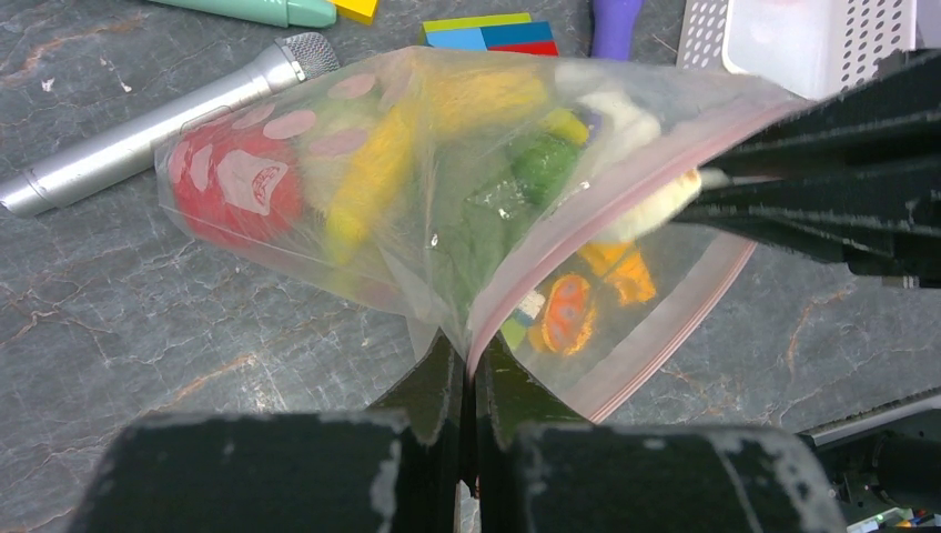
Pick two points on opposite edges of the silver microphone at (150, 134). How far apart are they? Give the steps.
Physical size ≈ 23.2 cm
Edge pixels: (8, 208), (328, 44)
Size in the image = √((328 − 8)² + (208 − 44)²) = 360 px
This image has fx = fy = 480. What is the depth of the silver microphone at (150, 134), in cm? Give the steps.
Distance = focal length × physical size ÷ size in the image = 480 × 23.2 ÷ 360 = 30.9 cm
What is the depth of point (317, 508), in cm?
3.0
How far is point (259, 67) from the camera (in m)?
0.339
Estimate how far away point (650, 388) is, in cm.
41.6
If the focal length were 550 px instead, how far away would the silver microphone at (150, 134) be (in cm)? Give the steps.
Distance = focal length × physical size ÷ size in the image = 550 × 23.2 ÷ 360 = 35.4 cm
